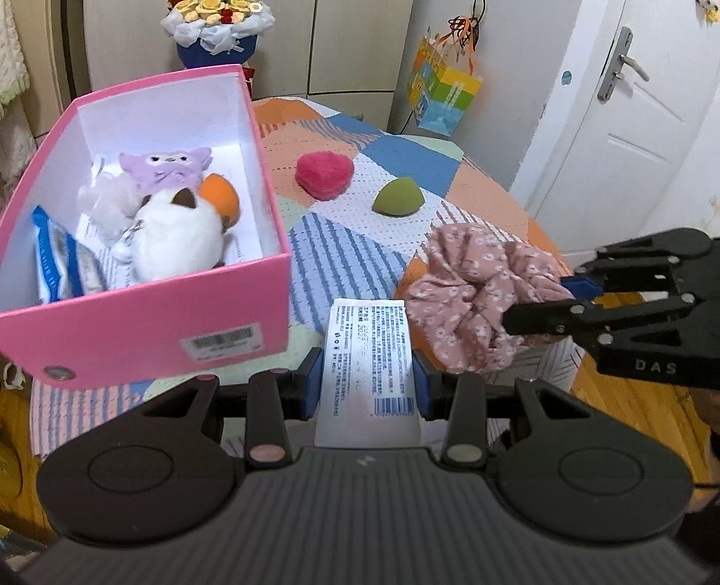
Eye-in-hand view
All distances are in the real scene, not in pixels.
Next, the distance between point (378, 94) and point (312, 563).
Just about 130.7cm.
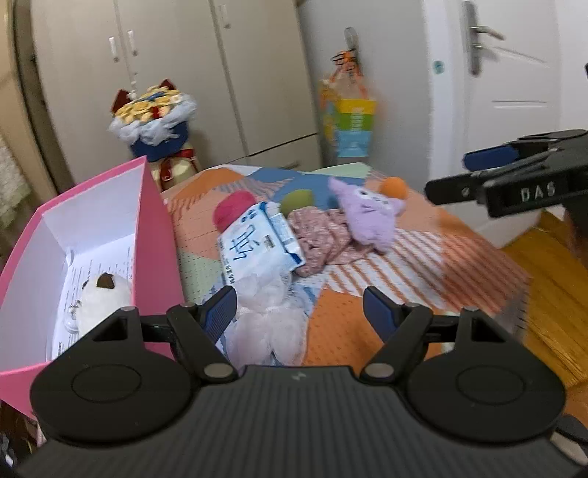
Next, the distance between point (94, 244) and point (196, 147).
Just about 73.0cm.
